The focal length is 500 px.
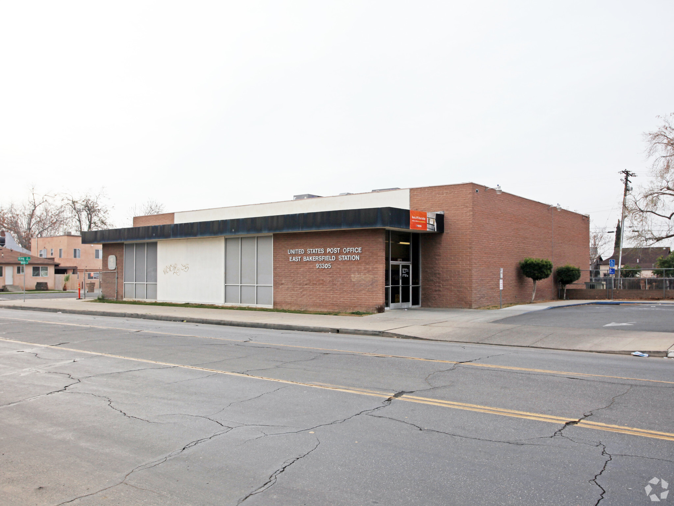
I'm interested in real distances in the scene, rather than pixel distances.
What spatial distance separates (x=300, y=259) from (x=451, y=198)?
7.51 m

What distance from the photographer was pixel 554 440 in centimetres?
537

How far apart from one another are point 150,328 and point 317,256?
8.32 meters

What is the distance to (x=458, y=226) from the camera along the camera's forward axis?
22578 millimetres

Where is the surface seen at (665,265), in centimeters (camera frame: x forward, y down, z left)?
(5759, 147, -3798)

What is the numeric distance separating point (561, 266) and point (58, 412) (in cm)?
3037

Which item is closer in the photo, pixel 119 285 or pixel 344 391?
pixel 344 391

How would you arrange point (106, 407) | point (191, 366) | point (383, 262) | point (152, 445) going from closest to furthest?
point (152, 445), point (106, 407), point (191, 366), point (383, 262)

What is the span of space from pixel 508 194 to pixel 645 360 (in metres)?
16.2

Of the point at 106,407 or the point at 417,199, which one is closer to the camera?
the point at 106,407

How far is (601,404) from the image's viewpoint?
22.3 feet

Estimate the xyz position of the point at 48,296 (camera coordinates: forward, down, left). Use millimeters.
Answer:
(40250, 3499, 23348)

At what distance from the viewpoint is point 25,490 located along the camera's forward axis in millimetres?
4344

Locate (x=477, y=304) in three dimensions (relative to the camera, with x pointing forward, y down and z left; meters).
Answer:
(22.59, 2.34, -6.37)

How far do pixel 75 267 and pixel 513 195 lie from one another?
52.7 metres

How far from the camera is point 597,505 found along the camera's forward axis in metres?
3.89

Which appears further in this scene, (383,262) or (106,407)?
(383,262)

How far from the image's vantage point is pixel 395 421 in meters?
6.10

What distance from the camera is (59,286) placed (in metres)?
56.5

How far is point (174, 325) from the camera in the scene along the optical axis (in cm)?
1811

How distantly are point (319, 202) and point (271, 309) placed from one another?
6185 mm

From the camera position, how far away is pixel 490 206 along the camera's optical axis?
938 inches

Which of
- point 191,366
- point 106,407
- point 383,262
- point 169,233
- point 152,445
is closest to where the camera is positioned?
point 152,445
